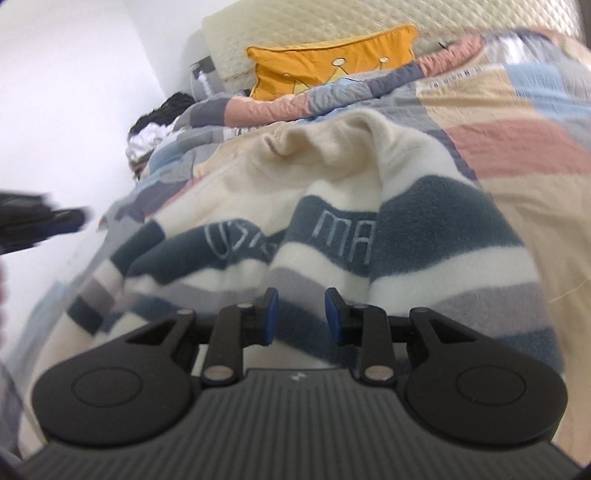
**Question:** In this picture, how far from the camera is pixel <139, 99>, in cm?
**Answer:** The depth is 123.3 cm.

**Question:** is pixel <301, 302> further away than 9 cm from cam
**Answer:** yes

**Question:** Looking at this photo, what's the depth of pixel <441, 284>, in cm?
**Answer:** 15.6 cm or so.

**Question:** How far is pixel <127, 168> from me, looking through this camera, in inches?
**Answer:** About 46.6 in.

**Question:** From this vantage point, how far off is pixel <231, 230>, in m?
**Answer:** It's 0.302 m away.

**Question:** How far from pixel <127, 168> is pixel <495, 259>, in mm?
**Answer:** Close to 1491 mm.

